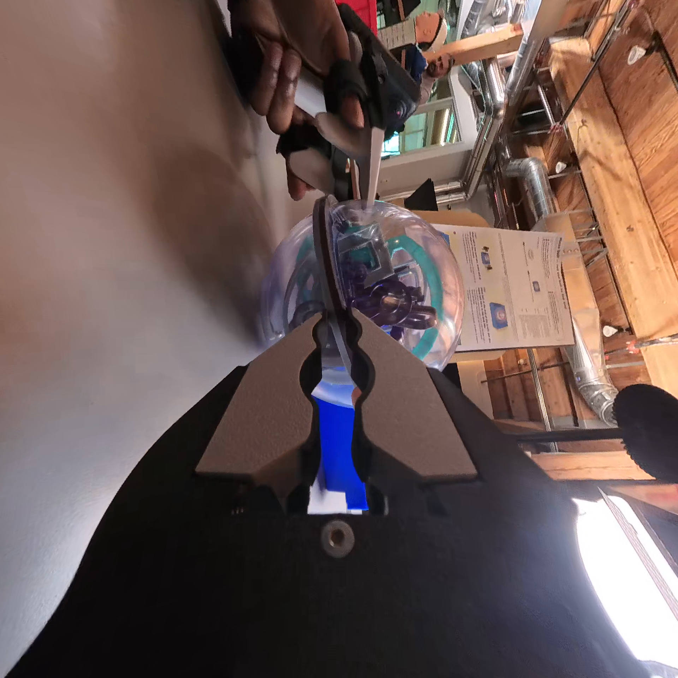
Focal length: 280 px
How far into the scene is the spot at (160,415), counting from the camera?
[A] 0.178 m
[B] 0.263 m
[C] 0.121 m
[C] 0.121 m
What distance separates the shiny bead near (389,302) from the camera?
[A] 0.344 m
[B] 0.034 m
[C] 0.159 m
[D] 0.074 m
[C] 0.159 m
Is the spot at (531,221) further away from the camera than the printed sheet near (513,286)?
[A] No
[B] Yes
[B] Yes
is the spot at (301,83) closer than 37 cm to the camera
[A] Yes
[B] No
[A] Yes
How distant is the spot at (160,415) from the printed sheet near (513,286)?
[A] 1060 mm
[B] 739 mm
[B] 739 mm
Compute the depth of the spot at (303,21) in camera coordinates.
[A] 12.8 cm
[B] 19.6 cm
[B] 19.6 cm
